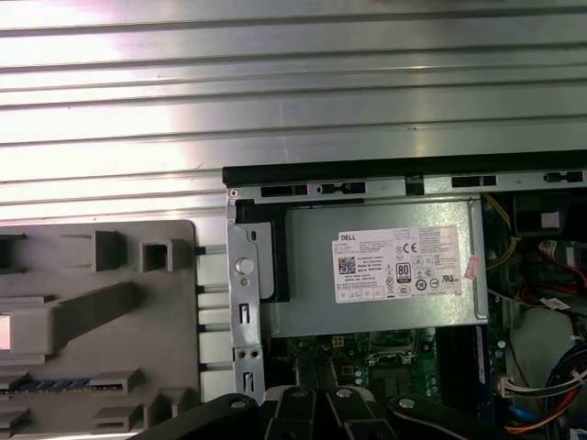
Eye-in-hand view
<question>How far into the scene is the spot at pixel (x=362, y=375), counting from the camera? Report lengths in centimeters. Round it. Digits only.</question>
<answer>36</answer>
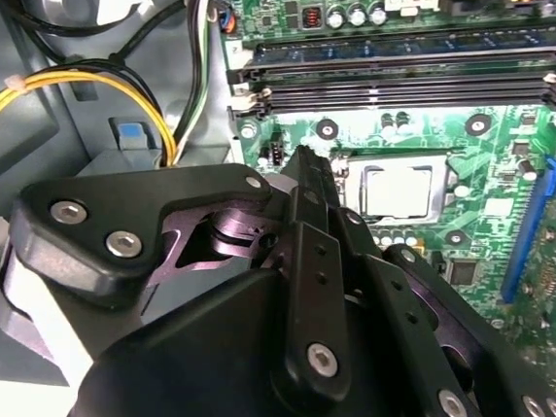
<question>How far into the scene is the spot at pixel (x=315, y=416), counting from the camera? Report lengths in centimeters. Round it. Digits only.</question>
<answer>6</answer>
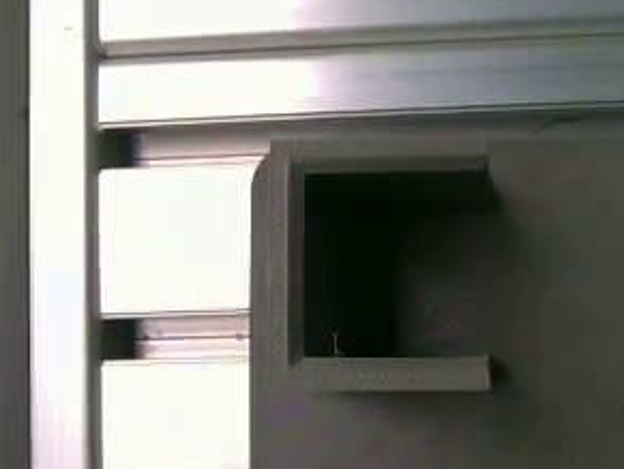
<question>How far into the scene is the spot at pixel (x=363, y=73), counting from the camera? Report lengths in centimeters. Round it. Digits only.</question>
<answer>18</answer>
